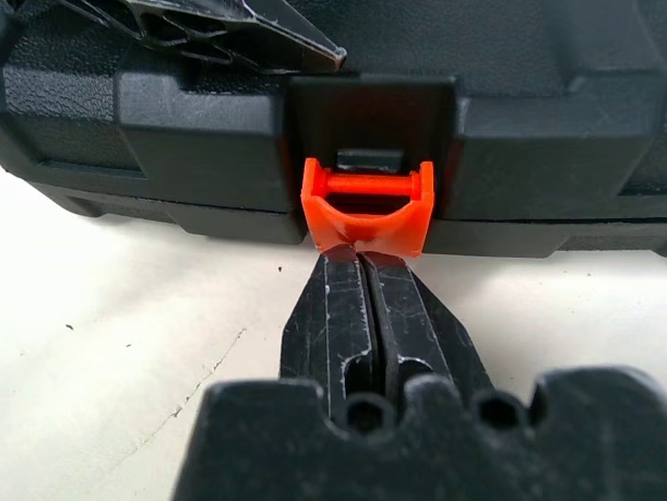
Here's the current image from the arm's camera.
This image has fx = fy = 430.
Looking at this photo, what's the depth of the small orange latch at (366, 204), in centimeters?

About 10.6 centimeters.

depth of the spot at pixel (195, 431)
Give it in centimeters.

About 5.5 centimeters.

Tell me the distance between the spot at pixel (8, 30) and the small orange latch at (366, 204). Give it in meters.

About 0.096 meters.

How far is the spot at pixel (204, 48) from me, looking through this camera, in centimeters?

About 9.0 centimeters.

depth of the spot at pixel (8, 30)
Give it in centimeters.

About 10.2 centimeters.

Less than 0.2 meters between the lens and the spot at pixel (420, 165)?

Yes.

